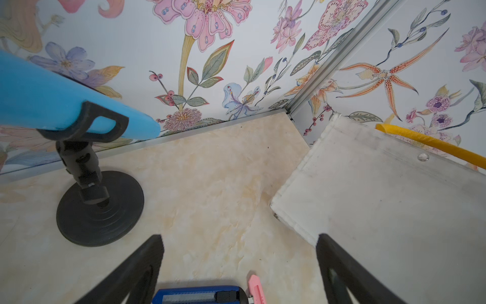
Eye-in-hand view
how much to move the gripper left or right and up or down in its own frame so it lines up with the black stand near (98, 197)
Left 5.7 in, then down 1.3 in.
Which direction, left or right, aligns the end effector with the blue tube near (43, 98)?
Left.
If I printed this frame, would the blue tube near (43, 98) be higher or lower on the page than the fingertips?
Higher.
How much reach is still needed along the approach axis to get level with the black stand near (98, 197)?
2.8 in.
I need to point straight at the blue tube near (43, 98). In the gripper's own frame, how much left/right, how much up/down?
Left 4.3 in, then up 2.7 in.
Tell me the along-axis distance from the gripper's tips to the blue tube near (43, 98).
1.3 in.
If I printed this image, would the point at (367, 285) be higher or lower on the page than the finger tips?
Lower.
